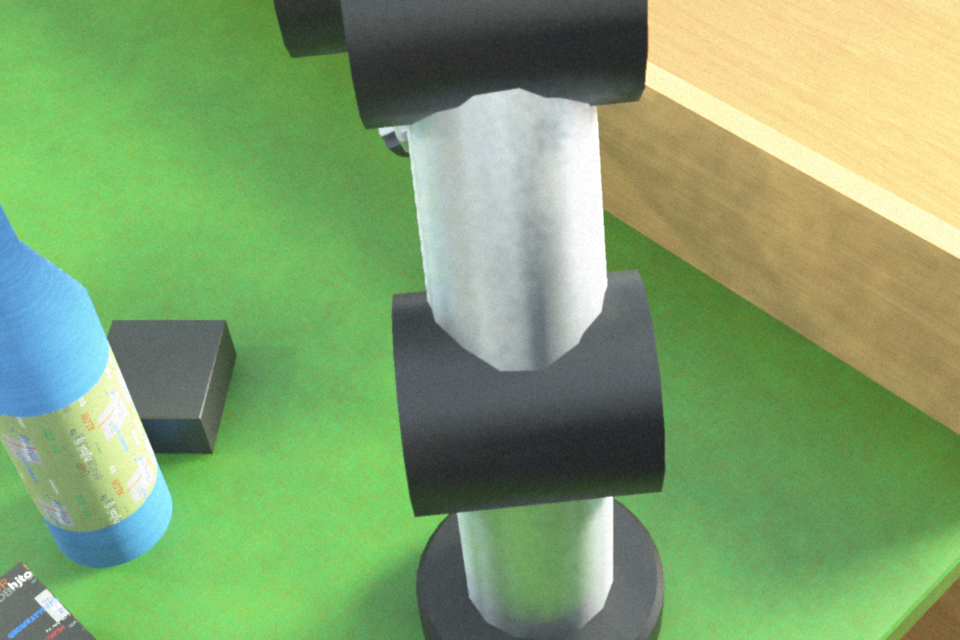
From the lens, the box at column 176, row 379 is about 90 centimetres away.
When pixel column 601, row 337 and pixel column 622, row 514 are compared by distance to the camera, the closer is pixel column 601, row 337.
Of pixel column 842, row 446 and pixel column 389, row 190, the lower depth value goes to pixel column 842, row 446.
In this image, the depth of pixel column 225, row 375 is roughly 93 centimetres.
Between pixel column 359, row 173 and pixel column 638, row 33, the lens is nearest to pixel column 638, row 33.
